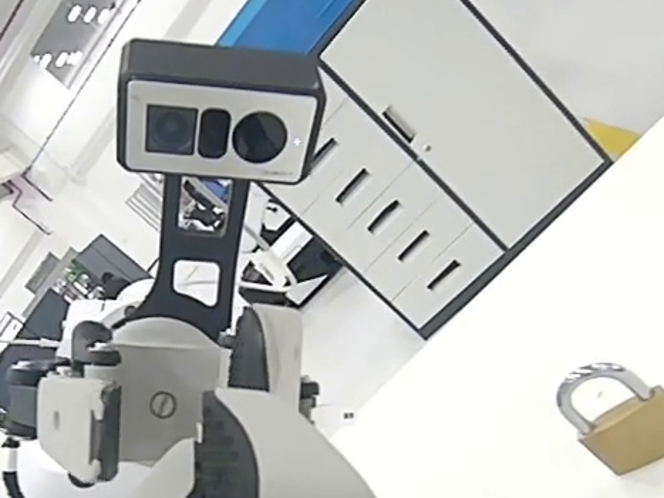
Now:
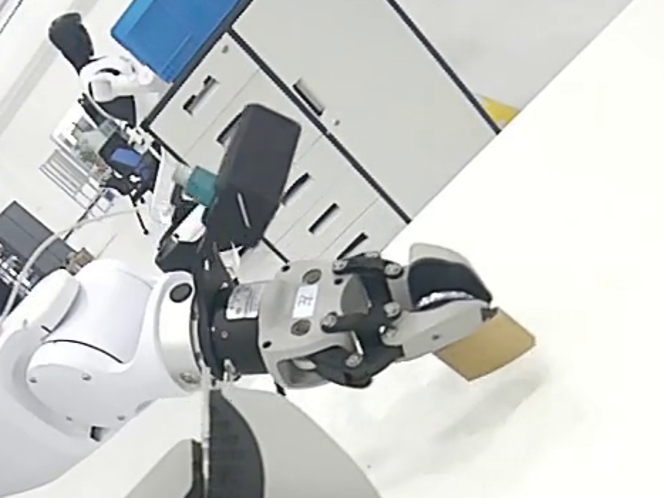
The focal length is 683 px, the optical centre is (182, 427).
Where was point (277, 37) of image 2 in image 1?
[366, 65]
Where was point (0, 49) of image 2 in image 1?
[90, 89]
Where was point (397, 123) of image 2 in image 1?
[494, 147]
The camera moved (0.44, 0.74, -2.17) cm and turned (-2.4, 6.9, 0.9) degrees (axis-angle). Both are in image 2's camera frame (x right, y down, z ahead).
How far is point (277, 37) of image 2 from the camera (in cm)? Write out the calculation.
Same point in image 1: (366, 65)
Lens distortion: small
Without the rotation = (366, 65) rotated by (2.4, -6.9, -0.9) degrees = (277, 35)
Parallax in y = 35 - 37 = -2 px, too small to triangulate
Estimated depth ~ 191.7 cm
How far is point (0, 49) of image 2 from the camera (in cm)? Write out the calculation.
Same point in image 1: (90, 89)
Lens distortion: too large to triangulate
Estimated depth ~ 555.3 cm
